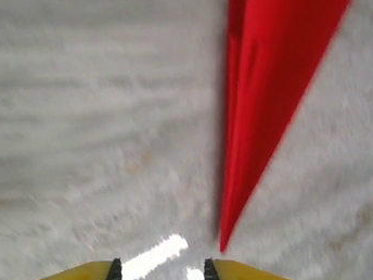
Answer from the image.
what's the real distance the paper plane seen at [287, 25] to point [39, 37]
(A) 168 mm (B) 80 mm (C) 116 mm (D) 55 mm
(C) 116 mm
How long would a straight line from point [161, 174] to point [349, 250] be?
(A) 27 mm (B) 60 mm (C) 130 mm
(C) 130 mm
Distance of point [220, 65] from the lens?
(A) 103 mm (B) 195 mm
(B) 195 mm
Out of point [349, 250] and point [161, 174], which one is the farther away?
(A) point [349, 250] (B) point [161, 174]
(A) point [349, 250]
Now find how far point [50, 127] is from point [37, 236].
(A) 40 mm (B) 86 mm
(A) 40 mm
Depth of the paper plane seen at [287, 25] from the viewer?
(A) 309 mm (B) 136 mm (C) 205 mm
(C) 205 mm
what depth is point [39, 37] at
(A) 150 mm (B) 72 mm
(A) 150 mm
